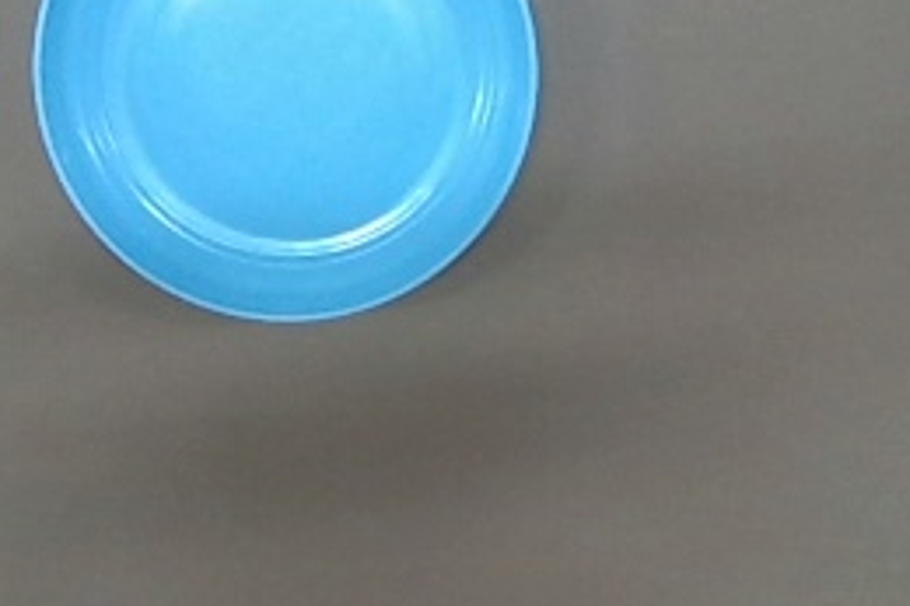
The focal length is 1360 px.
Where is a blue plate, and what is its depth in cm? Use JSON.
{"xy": [285, 50], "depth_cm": 54.8}
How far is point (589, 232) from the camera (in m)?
0.571
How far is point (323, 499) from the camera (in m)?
0.589
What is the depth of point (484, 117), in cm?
54.7
